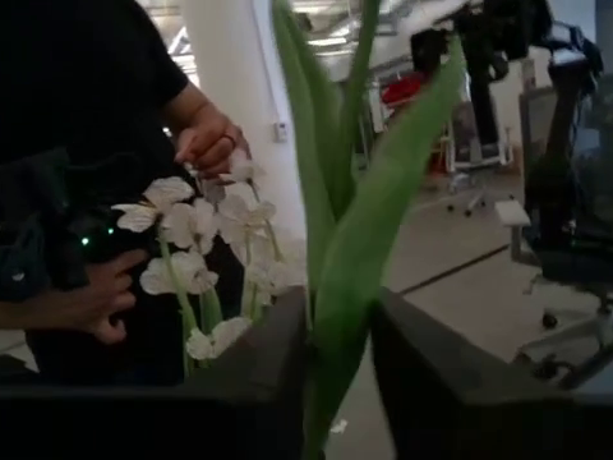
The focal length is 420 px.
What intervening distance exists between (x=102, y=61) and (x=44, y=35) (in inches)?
2.63

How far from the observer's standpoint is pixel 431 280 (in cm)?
267.9

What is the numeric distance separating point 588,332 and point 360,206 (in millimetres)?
1940

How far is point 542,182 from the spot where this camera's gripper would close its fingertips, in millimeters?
769

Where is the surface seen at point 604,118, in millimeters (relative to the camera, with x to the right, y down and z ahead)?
(1088, -408, 1514)

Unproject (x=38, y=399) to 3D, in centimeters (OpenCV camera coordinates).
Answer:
(-2.3, 1.4, 3.4)

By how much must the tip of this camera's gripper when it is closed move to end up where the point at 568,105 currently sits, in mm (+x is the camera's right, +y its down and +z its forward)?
(458, -241, 631)

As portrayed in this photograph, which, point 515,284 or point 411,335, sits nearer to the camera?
point 411,335

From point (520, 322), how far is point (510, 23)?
1767 millimetres

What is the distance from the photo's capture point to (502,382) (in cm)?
6.0

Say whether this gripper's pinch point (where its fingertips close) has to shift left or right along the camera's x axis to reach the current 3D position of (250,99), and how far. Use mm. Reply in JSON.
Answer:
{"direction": "left", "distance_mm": 341}

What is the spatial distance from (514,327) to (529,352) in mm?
264

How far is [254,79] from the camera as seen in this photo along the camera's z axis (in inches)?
95.85

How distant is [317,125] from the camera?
10.0 centimetres

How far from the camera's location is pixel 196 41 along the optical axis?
2.577 m

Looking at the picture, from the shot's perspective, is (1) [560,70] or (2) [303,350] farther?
(1) [560,70]

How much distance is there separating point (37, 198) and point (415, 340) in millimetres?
357

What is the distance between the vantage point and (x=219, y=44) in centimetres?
250.5

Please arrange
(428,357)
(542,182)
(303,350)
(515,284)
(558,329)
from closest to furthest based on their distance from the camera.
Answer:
(428,357)
(303,350)
(542,182)
(558,329)
(515,284)

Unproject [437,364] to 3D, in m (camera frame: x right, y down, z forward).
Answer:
(0.021, 0.022, 0.067)

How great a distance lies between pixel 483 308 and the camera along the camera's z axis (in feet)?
7.188

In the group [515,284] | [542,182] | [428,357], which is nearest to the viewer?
[428,357]

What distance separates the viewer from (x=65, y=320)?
0.365 m

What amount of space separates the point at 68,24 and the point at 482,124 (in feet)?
1.871

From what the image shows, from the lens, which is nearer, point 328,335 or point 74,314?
point 328,335

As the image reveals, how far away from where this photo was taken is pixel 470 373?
63mm

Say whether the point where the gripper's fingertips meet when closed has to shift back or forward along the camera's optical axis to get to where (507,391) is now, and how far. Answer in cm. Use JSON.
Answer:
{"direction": "back", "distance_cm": 5.2}
